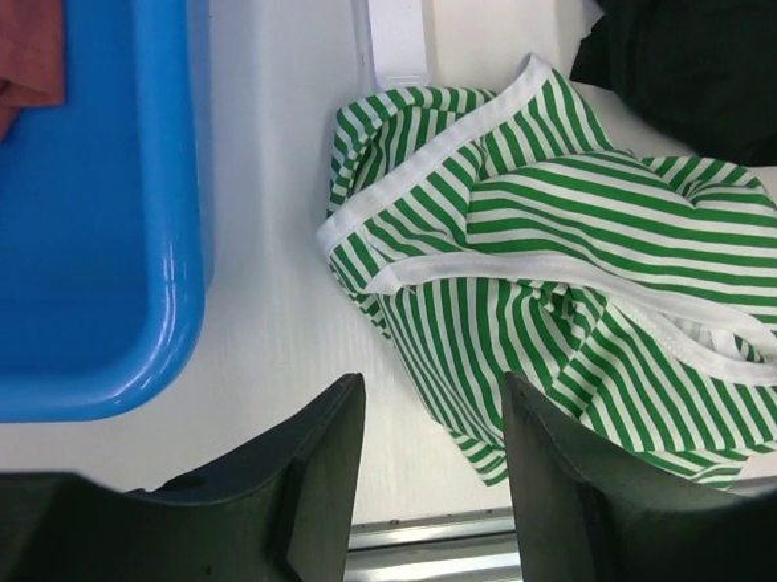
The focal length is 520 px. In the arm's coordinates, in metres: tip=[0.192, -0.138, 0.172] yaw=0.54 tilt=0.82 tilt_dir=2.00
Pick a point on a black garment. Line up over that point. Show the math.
Black garment: at (741, 78)
Spot straight below the gripper: (410, 346)
Gap right in the image ≈ 0.173 m
Gap up in the image ≈ 0.135 m
Image right, in the arm's axes = (cos(yaw), sin(yaw)) = (cos(0.54), sin(0.54)) = (0.858, 0.514)
Image up, in the arm's axes = (-sin(yaw), cos(yaw)) = (-0.514, 0.858)
Move = gap right × image right + gap up × image up = 0.173 × (0.858, 0.514) + 0.135 × (-0.514, 0.858) = (0.079, 0.205) m
Goal = tip + move = (0.192, -0.138) + (0.079, 0.205) = (0.271, 0.067) m
Length of the move = √(0.079² + 0.205²) = 0.220 m
Lined up before moving (within 0.02 m)? 0.220 ≥ 0.02, so no
